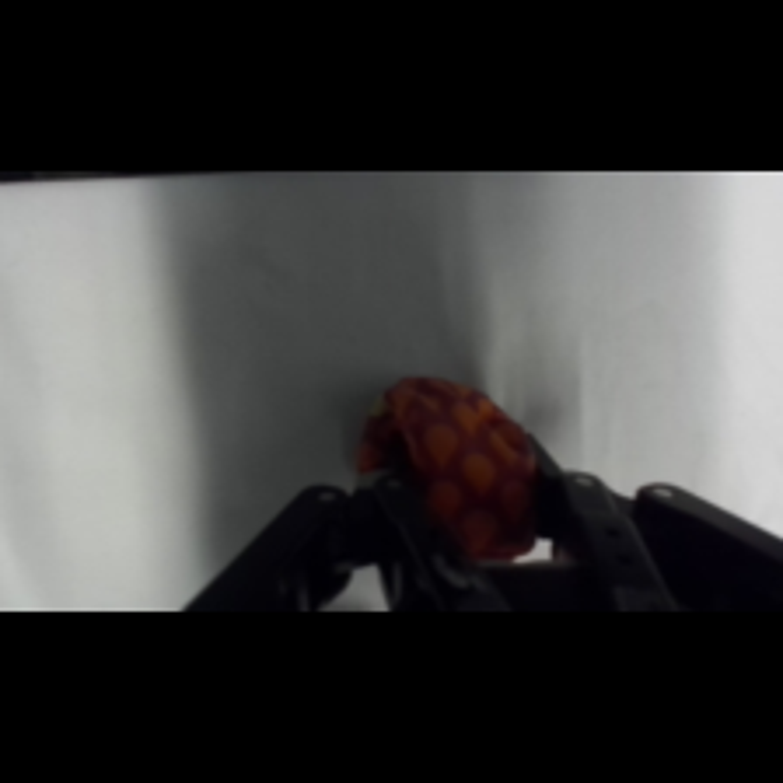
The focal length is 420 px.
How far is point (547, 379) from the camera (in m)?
0.18
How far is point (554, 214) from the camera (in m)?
0.17
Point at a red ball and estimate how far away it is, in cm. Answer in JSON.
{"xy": [459, 466], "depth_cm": 12.1}
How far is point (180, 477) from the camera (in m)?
0.16
